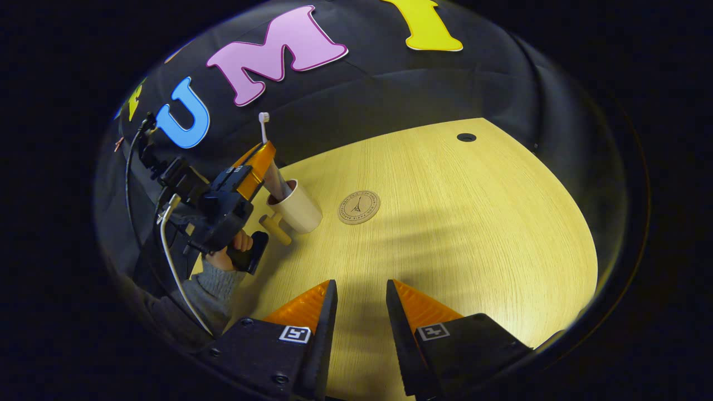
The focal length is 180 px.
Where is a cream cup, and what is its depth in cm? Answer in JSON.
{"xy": [301, 210], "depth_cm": 34.7}
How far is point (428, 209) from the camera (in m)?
0.292
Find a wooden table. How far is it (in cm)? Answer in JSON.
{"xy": [474, 234], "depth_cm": 22.6}
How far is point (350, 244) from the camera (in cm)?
30.8
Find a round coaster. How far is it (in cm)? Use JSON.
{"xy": [359, 207], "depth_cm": 36.3}
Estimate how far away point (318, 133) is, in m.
0.541
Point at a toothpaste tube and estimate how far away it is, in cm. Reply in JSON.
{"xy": [277, 181], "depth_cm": 31.3}
